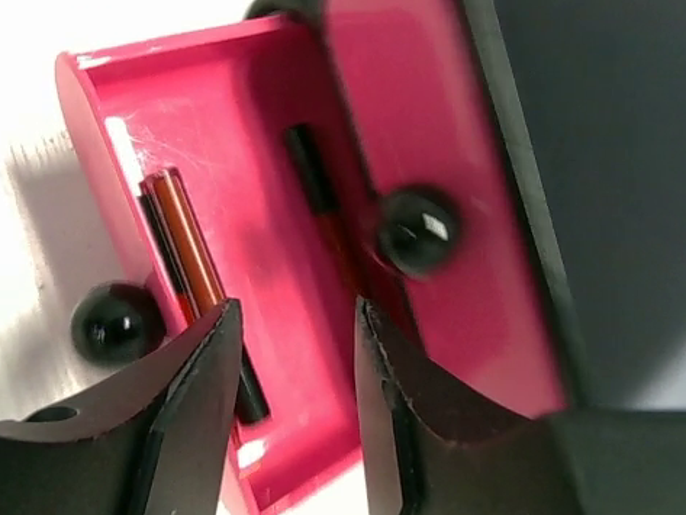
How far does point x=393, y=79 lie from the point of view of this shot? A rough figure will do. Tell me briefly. That's 18 centimetres.
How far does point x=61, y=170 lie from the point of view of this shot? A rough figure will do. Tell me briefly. That's 26 centimetres.
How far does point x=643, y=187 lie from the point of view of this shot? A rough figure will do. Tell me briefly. That's 20 centimetres.
